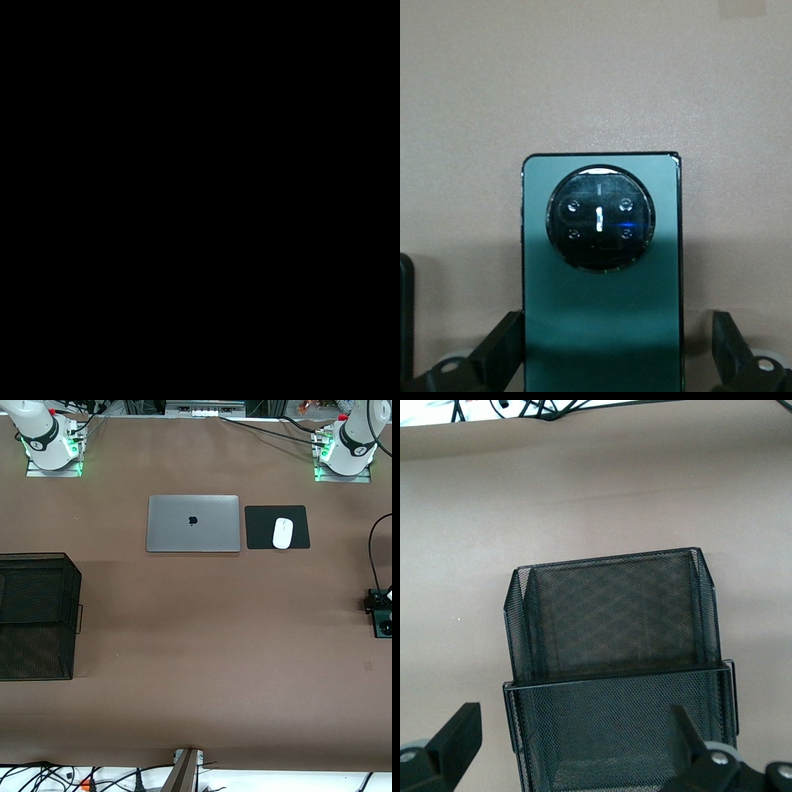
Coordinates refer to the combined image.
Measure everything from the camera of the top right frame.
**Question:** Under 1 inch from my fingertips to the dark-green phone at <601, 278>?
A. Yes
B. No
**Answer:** B. No

